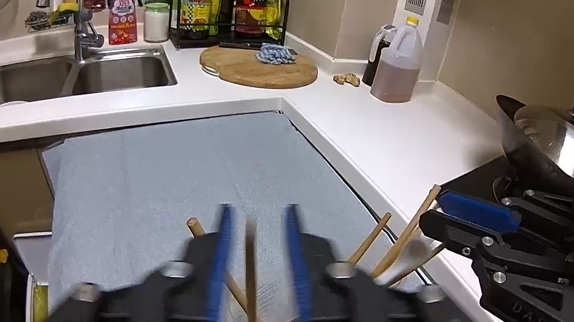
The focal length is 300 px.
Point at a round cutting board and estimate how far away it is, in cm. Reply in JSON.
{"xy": [259, 67], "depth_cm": 81.8}
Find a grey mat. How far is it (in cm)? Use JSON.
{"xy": [171, 181], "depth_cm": 48.9}
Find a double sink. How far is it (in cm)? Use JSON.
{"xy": [74, 72], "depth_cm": 76.5}
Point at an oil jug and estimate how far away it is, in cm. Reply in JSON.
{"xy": [398, 63], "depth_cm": 73.4}
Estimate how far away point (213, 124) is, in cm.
64.9
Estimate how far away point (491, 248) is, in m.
0.110
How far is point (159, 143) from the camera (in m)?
0.567
